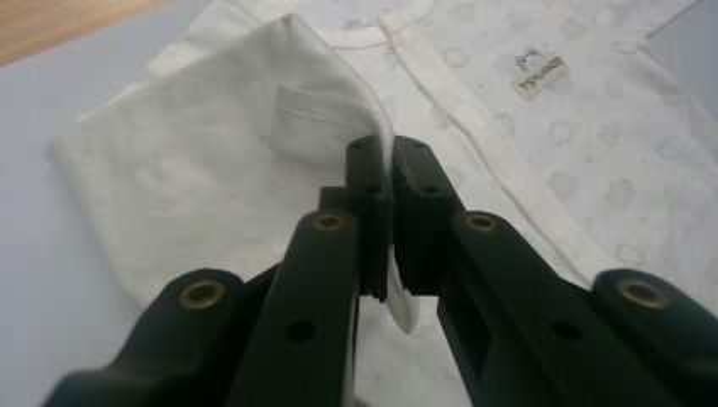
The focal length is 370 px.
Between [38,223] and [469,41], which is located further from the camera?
[469,41]

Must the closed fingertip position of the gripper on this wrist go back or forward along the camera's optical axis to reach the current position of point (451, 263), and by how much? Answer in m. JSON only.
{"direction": "back", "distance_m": 0.026}

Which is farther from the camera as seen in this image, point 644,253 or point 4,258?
point 644,253

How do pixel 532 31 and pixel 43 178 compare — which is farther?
pixel 532 31

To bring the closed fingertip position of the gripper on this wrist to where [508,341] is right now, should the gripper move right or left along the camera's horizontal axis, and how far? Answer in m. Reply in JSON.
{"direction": "right", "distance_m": 0.019}

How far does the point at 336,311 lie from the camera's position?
57mm

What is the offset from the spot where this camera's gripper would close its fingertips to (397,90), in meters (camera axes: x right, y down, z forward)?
(0.014, -0.050, 0.069)

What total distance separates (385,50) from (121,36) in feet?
0.396

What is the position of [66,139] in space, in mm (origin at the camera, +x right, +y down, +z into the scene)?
(-117, -25, 145)

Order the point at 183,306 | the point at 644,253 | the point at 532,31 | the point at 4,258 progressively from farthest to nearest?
1. the point at 532,31
2. the point at 644,253
3. the point at 4,258
4. the point at 183,306

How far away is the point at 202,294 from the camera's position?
0.064 meters

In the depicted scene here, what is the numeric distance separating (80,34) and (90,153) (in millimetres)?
62

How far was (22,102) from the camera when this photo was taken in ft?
0.480

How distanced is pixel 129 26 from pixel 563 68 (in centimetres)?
22.4

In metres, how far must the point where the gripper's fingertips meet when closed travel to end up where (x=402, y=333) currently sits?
0.072

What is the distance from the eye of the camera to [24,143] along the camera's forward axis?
0.142 m

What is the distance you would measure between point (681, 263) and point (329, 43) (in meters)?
0.211

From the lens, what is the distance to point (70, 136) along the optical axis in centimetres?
14.6

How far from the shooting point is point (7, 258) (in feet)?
0.427

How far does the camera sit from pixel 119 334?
131mm

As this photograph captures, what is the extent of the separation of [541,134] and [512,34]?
2.38 inches

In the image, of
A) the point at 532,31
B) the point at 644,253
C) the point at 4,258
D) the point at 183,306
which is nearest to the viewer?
the point at 183,306

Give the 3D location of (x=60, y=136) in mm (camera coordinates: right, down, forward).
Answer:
(-119, -27, 145)

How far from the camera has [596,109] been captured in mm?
206

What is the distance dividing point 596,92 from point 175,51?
0.224 m

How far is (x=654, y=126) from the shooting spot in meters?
0.212

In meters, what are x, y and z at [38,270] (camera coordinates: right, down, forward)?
(-0.115, 0.024, 0.131)
